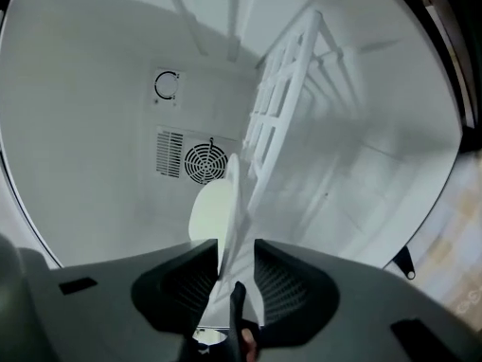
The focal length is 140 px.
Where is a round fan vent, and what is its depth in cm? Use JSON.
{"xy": [205, 161], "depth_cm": 25.0}
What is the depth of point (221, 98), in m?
0.212
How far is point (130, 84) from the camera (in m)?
0.180
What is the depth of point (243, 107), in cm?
21.9
